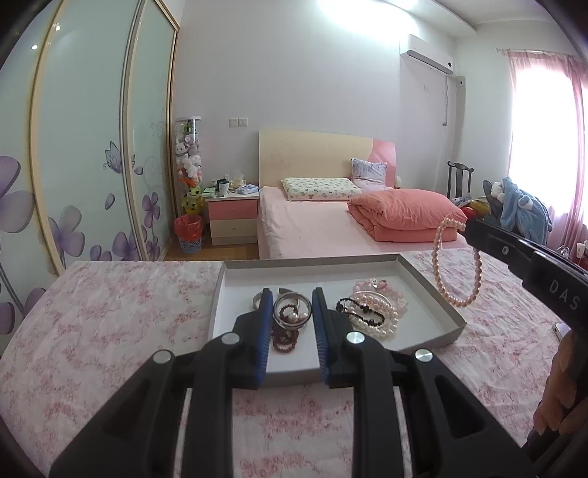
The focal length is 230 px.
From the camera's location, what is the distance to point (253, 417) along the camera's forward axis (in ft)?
0.540

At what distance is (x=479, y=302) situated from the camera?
310mm

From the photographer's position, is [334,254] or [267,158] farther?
[267,158]

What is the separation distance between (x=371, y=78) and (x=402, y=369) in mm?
2692

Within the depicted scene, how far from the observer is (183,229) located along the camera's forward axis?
1759 millimetres

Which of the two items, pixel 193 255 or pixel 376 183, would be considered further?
pixel 376 183

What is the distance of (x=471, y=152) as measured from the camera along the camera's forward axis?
210.9cm

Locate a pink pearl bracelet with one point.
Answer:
(456,263)

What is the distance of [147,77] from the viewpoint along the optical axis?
1.119m

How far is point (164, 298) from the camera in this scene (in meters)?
0.309

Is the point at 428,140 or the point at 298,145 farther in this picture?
the point at 428,140

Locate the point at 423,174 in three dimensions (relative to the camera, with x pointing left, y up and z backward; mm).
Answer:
(-1675, 837, -2511)

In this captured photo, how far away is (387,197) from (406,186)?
154.5 cm

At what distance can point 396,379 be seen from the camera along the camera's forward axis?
0.063 m

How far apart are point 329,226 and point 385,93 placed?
72.45 inches

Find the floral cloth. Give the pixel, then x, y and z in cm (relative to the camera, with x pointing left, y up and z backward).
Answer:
(109, 324), at (27.1, -12.6, -23.3)

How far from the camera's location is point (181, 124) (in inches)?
66.42

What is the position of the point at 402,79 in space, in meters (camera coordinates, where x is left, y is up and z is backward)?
(-1.268, 1.860, -1.941)

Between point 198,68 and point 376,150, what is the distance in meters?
2.022

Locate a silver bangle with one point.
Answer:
(292, 311)
